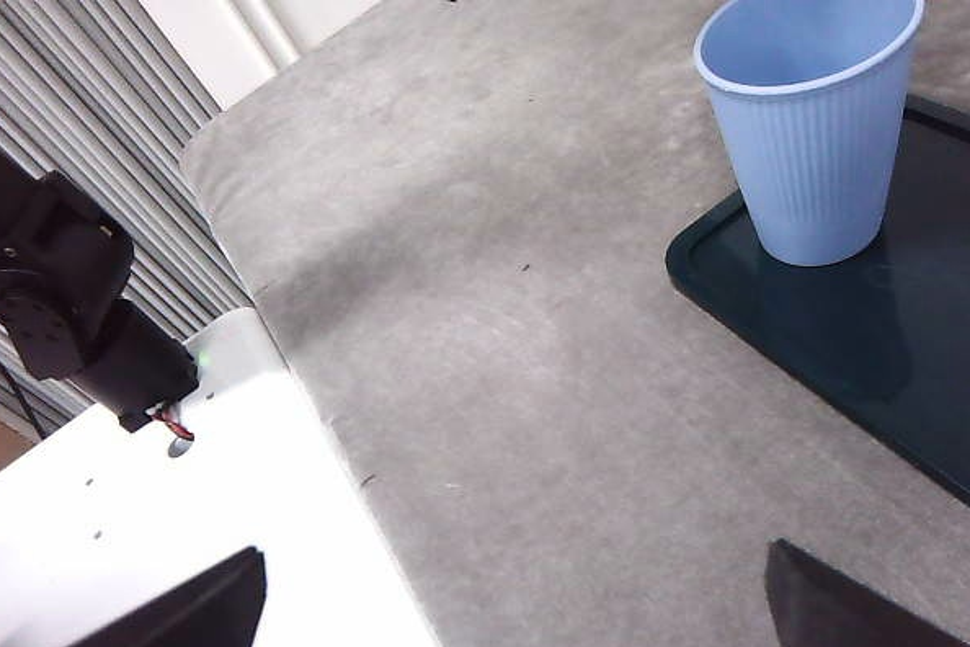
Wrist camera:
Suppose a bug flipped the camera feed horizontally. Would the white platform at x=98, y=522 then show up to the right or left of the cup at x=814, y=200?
Right

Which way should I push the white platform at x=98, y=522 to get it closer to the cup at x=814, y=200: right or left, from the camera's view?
Right

